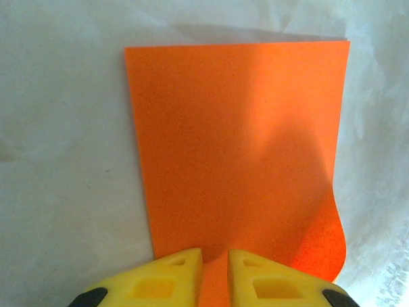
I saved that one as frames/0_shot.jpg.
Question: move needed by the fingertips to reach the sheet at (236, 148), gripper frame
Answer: right: 0.7 centimetres, up: 3.8 centimetres and forward: 1.4 centimetres

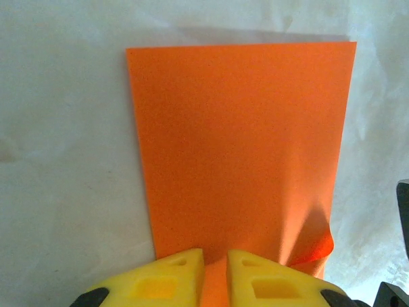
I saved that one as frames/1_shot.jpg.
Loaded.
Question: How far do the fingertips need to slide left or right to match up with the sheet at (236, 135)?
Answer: right: 0.7 centimetres

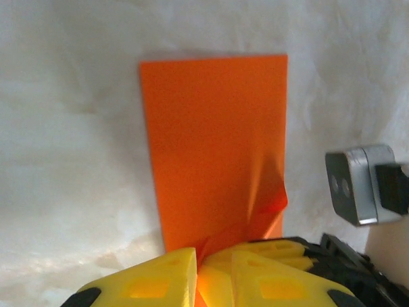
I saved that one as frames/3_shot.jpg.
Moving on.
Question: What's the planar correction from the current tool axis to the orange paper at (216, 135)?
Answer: right: 0.1 centimetres and up: 2.2 centimetres

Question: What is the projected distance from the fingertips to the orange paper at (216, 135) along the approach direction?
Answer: around 6.8 centimetres

